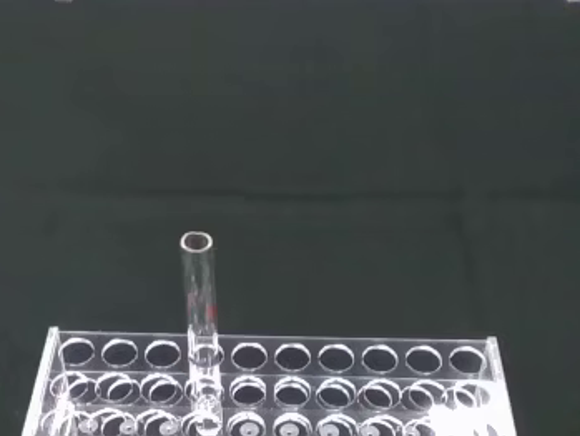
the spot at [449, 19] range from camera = 0.98 meters
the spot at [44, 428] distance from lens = 0.53 meters
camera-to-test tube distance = 0.53 meters
